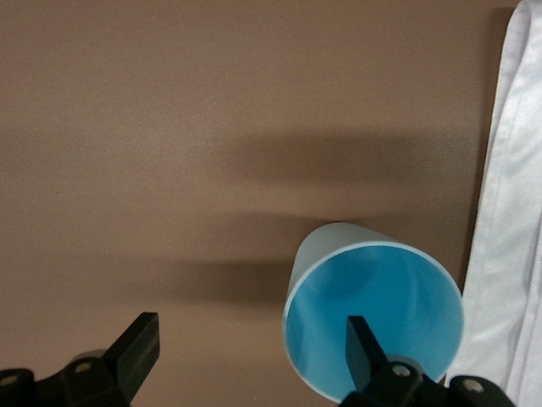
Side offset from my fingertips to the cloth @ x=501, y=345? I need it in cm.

16.8cm right, approximately.

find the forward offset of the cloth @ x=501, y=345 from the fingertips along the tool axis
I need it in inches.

2.3in.

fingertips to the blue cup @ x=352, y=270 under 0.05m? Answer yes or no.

No.

